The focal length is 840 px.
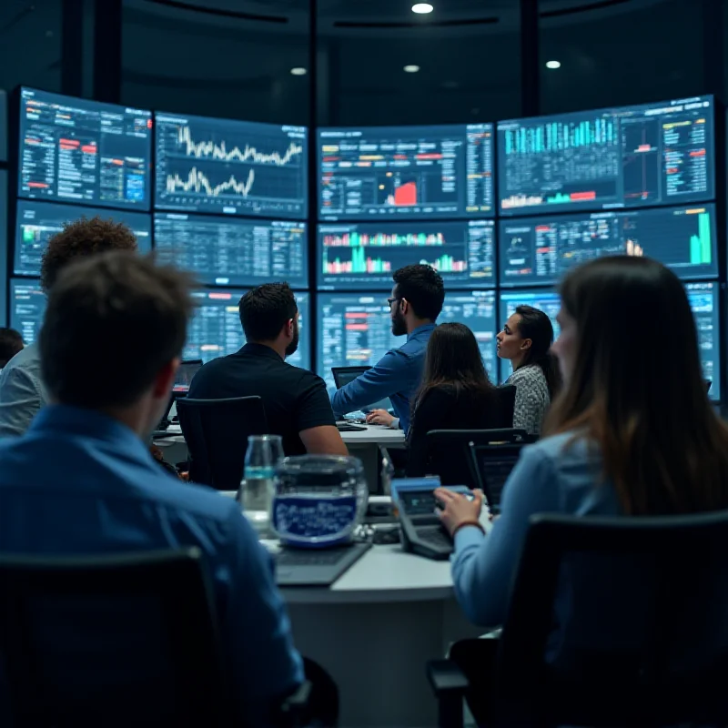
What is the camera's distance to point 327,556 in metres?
1.46

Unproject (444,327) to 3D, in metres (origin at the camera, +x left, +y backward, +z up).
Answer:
(-0.31, -3.26, 0.14)

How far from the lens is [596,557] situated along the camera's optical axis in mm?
1075

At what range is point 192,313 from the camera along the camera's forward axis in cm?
106

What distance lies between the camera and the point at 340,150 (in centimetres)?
525

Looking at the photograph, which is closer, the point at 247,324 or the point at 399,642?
the point at 399,642

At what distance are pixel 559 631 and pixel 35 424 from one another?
29.3 inches

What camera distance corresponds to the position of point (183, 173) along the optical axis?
16.5ft

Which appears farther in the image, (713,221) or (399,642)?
(713,221)

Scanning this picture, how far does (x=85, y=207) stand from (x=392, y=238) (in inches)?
71.7

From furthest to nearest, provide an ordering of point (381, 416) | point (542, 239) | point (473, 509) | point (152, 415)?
point (542, 239), point (381, 416), point (473, 509), point (152, 415)

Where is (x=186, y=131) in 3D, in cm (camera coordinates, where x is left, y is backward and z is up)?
(107, -502, 140)

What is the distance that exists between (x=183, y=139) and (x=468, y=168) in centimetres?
174

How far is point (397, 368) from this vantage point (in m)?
3.94

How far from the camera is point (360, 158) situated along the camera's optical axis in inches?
207

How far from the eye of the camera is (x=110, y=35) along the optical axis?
16.6 ft

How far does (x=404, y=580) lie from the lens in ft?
4.42

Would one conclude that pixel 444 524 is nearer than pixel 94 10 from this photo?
Yes

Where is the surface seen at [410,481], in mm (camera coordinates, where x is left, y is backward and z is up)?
(-97, -1733, -244)

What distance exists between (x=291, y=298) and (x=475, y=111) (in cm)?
349

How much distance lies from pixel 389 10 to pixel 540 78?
1.16m

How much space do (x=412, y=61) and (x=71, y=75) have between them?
2.35 m

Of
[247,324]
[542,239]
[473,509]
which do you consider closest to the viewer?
[473,509]
